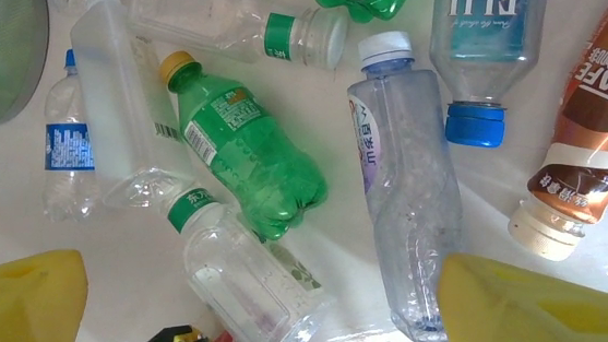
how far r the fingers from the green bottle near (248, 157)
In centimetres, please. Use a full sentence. The distance from the fingertips to the green bottle near (248, 157) is 19.2 cm.
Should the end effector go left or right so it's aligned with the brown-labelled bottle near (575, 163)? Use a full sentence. In this image, the brown-labelled bottle near (575, 163) sits on the gripper's right.
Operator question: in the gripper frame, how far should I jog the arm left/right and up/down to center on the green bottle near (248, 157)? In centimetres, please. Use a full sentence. It's 0.9 cm left and 7.9 cm down in the gripper's frame.
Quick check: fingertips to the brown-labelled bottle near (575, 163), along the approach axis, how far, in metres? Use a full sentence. Along the tool axis, the brown-labelled bottle near (575, 163) sits beyond the tool tip by 0.116 m.
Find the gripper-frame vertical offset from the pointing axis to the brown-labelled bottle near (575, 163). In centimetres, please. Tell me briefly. It's 4.5 cm down in the gripper's frame.
